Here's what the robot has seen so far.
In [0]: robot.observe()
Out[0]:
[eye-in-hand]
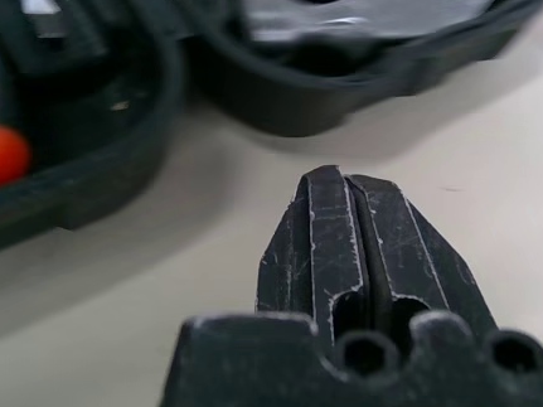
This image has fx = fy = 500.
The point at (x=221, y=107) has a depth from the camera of 5.8 inches.
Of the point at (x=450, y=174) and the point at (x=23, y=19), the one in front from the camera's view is the point at (x=23, y=19).
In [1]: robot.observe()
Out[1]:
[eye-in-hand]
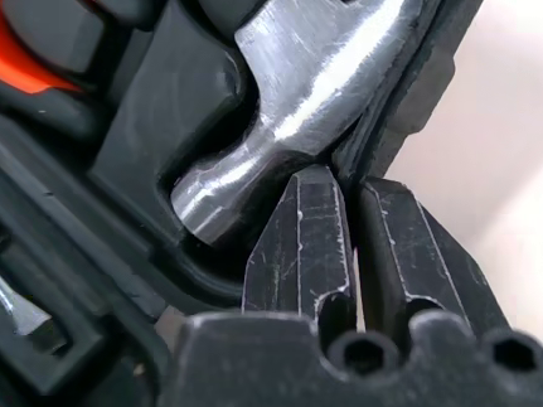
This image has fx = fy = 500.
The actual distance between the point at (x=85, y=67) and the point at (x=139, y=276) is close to 2.4 inches.
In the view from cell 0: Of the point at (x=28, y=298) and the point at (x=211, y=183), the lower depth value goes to the point at (x=28, y=298).
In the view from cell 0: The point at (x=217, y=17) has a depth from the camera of 5.3 inches.
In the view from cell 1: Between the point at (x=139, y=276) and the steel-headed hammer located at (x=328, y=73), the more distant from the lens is the point at (x=139, y=276).
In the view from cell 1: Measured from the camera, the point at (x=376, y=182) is 3.8 inches away.
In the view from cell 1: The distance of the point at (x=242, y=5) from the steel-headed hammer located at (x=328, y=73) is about 1.2 inches.
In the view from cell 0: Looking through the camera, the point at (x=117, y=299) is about 4.5 inches away.
